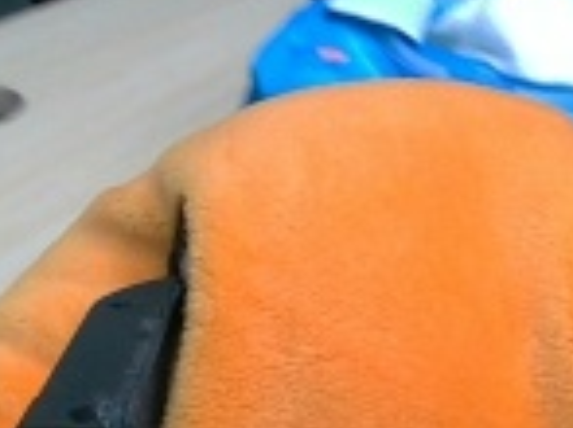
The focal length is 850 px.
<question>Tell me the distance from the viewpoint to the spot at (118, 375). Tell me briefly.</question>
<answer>3.0 inches.</answer>
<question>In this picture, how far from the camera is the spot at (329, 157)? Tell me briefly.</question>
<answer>Estimated at 4.0 inches.</answer>
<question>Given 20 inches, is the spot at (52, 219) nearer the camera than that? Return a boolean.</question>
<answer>True</answer>
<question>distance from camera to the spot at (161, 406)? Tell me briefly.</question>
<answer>Around 3.3 inches.</answer>
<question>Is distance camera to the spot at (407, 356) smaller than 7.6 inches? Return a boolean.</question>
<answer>True</answer>
